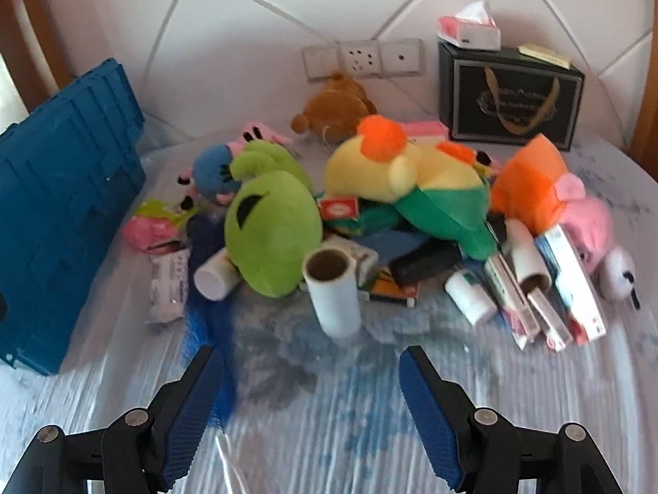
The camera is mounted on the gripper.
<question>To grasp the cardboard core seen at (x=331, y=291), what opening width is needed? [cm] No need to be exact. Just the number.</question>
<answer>4</answer>
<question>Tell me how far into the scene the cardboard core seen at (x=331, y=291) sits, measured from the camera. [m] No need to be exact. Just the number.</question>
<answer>0.29</answer>
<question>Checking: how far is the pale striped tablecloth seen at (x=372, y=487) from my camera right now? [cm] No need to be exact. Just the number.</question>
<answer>24</answer>
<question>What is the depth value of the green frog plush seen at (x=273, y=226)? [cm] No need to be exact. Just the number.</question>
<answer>31</answer>
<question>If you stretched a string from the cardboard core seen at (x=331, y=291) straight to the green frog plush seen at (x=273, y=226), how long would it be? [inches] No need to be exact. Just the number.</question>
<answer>3</answer>
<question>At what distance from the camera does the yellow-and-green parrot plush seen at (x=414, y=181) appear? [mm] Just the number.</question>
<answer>290</answer>
